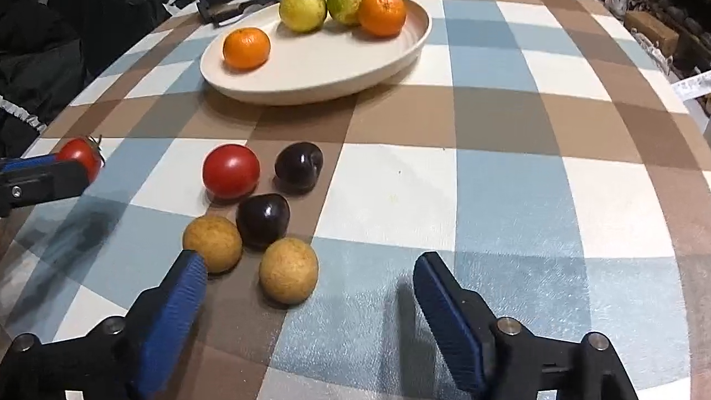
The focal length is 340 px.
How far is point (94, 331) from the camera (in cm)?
6.8
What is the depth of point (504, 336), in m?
0.066
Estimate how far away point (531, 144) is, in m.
0.166
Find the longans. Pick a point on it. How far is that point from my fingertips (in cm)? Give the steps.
Where the fingertips would meet: pixel (312, 266), depth ≈ 12.9 cm
Longans: pixel (289, 270), depth ≈ 12.6 cm
Ahead = object depth - fingertip depth = 12.6 - 12.9 = -0.3 cm
Right of the fingertips ≈ -0.9 cm
Down from the fingertips ≈ 0.0 cm
Total distance = √(ahead² + right² + down²) = √((-0.3)² + (-0.9)² + 0.0²) = 0.9 cm
